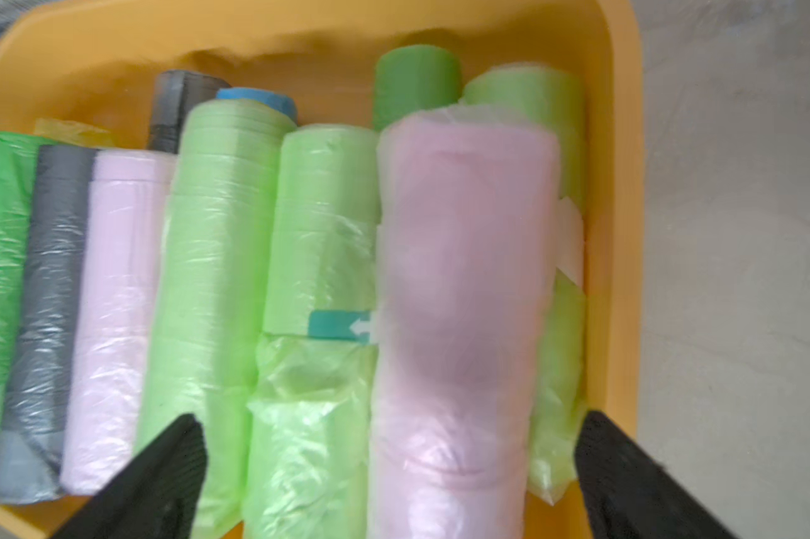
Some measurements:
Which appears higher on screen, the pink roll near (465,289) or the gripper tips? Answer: the pink roll near (465,289)
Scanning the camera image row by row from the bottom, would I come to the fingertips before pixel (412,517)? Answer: no
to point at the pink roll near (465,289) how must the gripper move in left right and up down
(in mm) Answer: right by 20 millimetres / up by 17 millimetres
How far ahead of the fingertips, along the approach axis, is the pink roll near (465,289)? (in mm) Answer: around 32 millimetres
